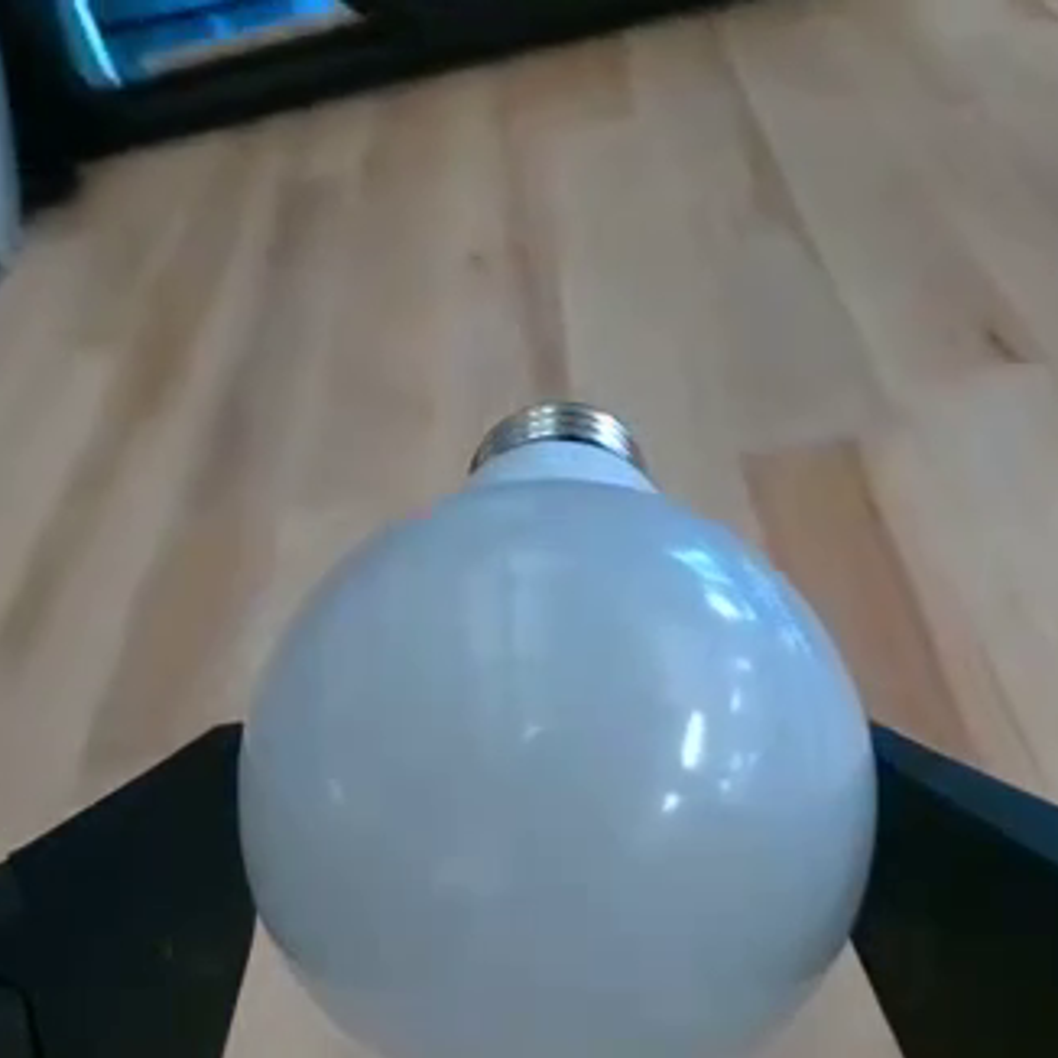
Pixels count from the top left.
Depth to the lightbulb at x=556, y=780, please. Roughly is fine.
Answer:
8 cm
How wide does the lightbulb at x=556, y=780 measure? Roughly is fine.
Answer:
5 cm
